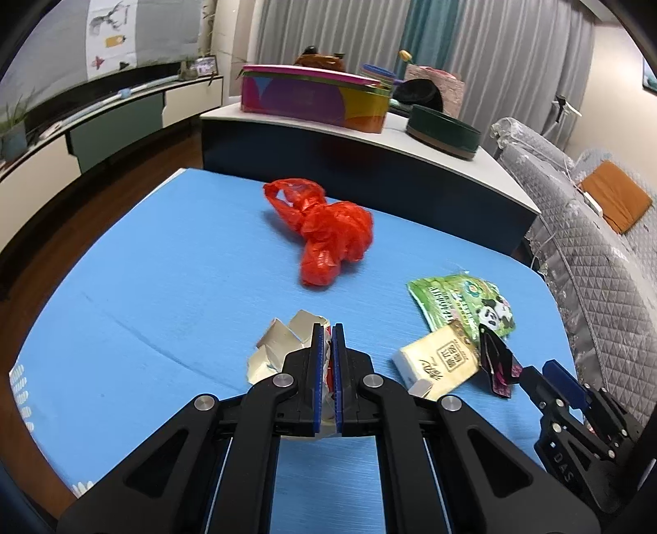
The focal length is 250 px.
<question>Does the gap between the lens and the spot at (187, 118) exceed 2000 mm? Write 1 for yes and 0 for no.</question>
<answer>0</answer>
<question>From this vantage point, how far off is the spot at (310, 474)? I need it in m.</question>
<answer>About 0.131 m</answer>
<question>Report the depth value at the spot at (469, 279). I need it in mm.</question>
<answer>About 283 mm</answer>
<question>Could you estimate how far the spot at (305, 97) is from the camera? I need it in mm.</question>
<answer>About 316 mm</answer>
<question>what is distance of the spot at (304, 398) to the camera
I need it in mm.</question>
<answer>About 73 mm</answer>
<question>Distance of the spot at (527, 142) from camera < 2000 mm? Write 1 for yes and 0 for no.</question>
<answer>1</answer>
